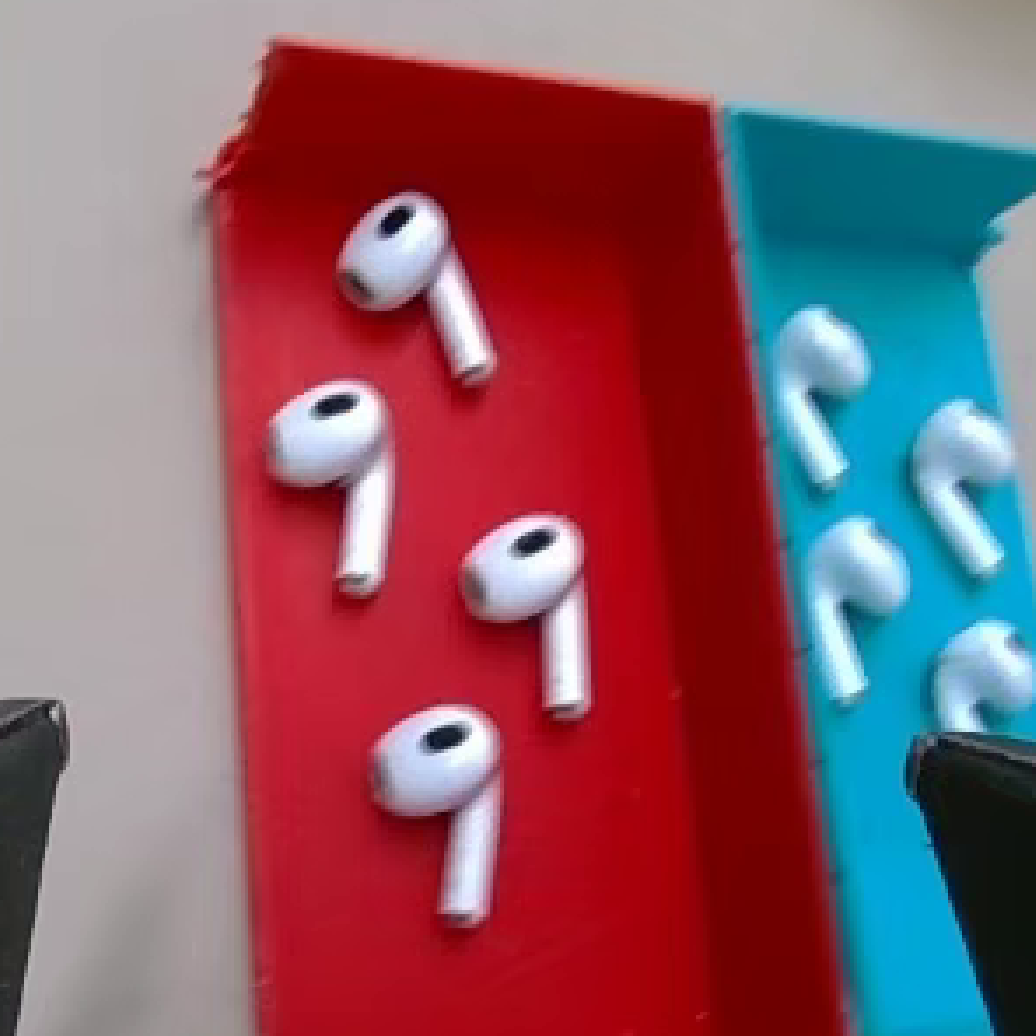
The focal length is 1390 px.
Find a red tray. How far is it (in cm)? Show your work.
Position in the image: (652, 957)
Opposite edges: (234, 592), (779, 553)
Apparent span = √((779 - 234)² + (592 - 553)²) = 546 px
Physical span ≈ 7.7 cm
Depth = focal length × physical span / apparent span = 1390 × 7.7 / 546 = 19.6 cm
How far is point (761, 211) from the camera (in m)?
0.236
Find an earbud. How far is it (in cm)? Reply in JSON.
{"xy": [397, 253], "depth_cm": 20.8}
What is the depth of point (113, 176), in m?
0.211
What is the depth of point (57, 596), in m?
0.190
